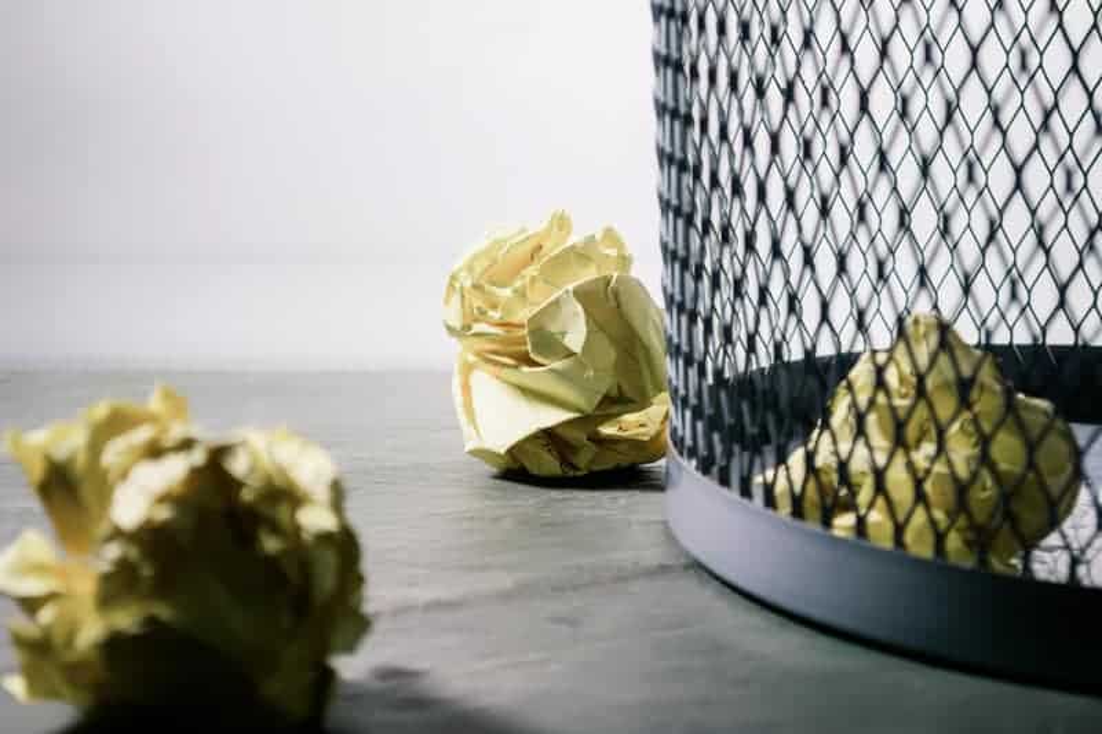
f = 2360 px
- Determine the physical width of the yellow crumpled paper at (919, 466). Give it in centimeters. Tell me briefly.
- It measures about 8.0 centimetres.
